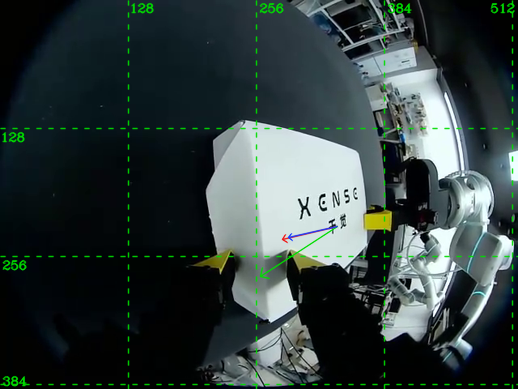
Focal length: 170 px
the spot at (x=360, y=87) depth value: 485 mm
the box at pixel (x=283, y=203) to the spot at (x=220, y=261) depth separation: 21 mm
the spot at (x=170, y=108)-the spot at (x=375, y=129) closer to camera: the spot at (x=170, y=108)
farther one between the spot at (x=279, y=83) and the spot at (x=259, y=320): the spot at (x=279, y=83)
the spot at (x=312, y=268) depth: 79 mm
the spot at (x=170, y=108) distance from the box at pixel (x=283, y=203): 107 mm
